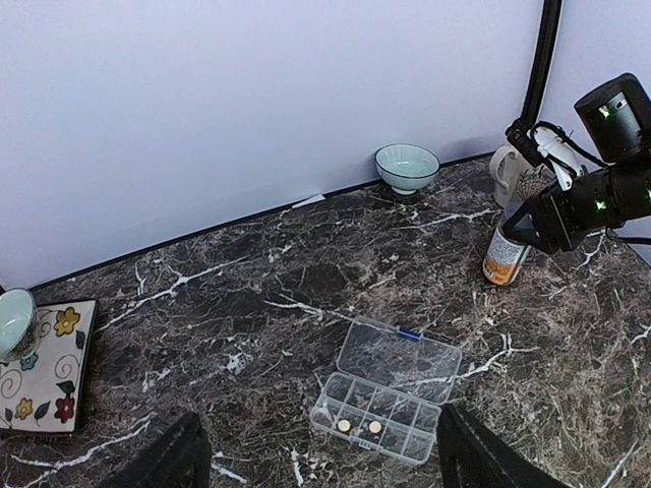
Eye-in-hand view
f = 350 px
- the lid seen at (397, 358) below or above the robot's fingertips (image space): above
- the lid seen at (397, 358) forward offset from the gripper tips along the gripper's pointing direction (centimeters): 24
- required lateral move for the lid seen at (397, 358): right
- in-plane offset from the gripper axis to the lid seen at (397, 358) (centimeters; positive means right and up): [9, -19]
